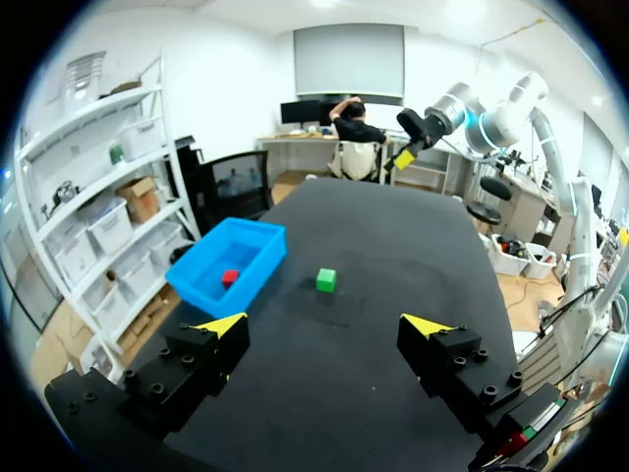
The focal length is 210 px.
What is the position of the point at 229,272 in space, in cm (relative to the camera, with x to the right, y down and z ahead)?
(-18.6, 6.4, 37.9)

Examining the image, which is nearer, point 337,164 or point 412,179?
point 337,164

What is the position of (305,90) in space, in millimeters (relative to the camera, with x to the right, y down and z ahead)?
(-302, -2484, 2785)

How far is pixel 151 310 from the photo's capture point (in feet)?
3.390

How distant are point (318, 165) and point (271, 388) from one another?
334.0cm

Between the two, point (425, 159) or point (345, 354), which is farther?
point (425, 159)

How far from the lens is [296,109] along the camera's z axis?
2.703 metres

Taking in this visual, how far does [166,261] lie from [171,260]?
3.08 inches

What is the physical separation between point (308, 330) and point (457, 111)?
23.27 inches

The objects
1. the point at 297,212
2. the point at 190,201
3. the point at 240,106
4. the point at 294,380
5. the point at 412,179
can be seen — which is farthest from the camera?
the point at 412,179

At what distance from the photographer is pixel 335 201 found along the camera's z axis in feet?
2.353

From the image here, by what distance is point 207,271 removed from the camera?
41.8 centimetres

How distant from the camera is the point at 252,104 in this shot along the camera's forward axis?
217.1 centimetres

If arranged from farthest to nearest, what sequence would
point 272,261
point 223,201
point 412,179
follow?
point 412,179 → point 223,201 → point 272,261

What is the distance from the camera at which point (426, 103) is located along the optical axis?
231.9 centimetres

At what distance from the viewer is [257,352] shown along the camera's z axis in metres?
0.276

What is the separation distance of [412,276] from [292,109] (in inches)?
125.25

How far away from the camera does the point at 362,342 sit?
0.966 feet

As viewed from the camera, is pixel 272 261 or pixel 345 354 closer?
pixel 345 354

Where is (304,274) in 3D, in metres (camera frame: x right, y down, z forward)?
(-0.039, 0.070, 0.422)

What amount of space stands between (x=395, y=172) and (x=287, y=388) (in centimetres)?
284.5

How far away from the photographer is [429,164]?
250.3cm

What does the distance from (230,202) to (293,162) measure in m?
2.404
